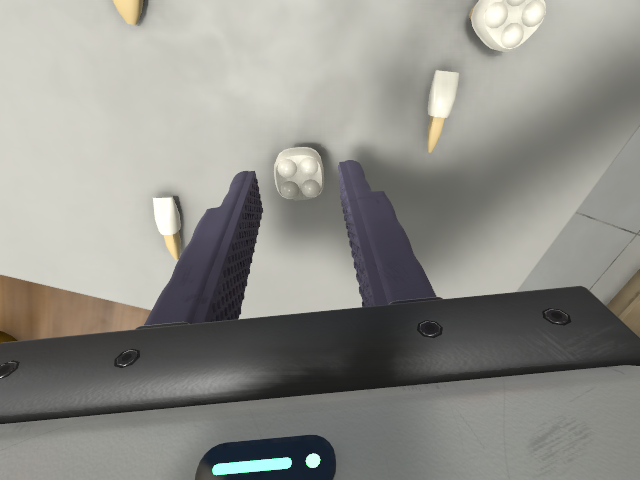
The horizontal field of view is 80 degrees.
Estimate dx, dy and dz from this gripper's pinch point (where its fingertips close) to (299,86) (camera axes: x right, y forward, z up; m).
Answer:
(-0.002, 0.043, 0.071)

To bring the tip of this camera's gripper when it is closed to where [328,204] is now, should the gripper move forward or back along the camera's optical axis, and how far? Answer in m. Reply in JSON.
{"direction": "forward", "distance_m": 0.084}

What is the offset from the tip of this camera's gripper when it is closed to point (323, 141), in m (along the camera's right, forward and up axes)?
(0.013, 0.061, 0.040)

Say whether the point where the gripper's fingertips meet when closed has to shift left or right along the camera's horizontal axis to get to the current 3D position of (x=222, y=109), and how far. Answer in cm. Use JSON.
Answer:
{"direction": "left", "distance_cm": 5.4}

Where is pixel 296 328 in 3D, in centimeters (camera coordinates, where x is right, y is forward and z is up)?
(-0.5, 7.6, -1.8)

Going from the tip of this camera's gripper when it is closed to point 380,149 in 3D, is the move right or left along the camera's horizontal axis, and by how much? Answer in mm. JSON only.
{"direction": "right", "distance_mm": 54}

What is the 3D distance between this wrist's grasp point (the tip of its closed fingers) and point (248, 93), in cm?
8.8

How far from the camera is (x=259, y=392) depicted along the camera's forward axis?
6.4 cm

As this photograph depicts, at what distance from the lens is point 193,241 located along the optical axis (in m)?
0.137

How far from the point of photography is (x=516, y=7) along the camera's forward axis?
19.4 cm

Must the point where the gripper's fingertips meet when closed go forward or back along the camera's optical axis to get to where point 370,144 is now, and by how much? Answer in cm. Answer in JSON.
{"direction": "forward", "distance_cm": 6.3}

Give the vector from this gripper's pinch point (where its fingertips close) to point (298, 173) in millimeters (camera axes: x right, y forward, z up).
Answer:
(-2, 28, 12)

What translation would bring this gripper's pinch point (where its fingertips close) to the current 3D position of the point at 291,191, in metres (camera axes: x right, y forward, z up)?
(-0.007, 0.029, 0.001)

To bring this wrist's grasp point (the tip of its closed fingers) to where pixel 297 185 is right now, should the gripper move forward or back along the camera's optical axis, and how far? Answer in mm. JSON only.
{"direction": "forward", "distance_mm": 31}

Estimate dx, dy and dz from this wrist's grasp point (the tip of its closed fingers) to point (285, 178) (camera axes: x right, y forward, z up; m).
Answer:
(-0.010, 0.029, 0.009)

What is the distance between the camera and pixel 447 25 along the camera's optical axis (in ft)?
0.768

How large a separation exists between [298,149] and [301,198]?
0.030m

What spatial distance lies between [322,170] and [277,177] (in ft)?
0.092

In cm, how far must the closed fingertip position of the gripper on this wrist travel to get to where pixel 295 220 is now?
9.1

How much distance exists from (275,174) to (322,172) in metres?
0.029
